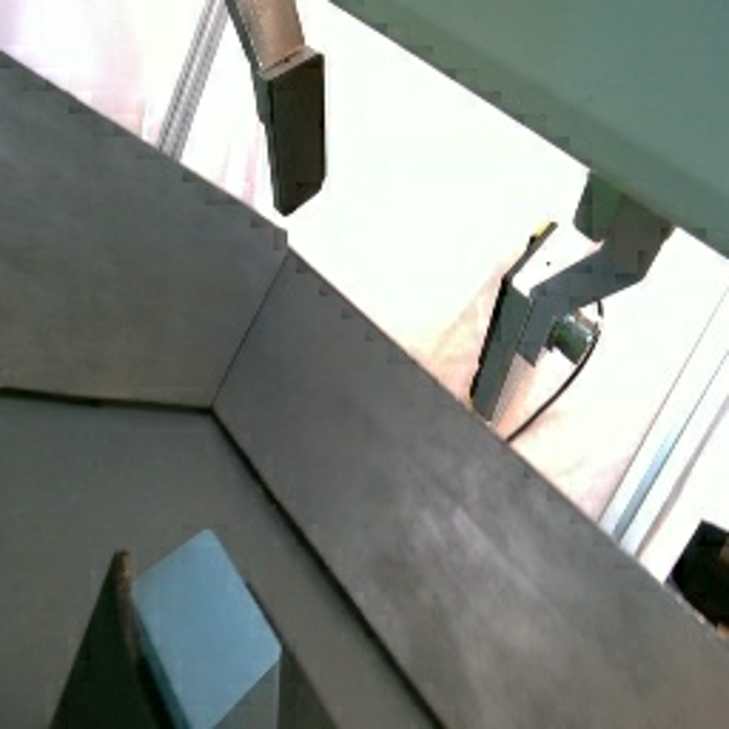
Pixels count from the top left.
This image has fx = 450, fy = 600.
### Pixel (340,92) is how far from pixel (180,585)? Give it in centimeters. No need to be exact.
72 centimeters

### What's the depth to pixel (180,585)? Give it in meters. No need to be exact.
0.16 meters

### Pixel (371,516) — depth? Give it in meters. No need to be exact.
0.42 meters

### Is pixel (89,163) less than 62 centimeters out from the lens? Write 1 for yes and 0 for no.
1

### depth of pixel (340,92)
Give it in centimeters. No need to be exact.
75 centimeters

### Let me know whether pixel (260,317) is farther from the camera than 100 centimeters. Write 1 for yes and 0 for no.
0

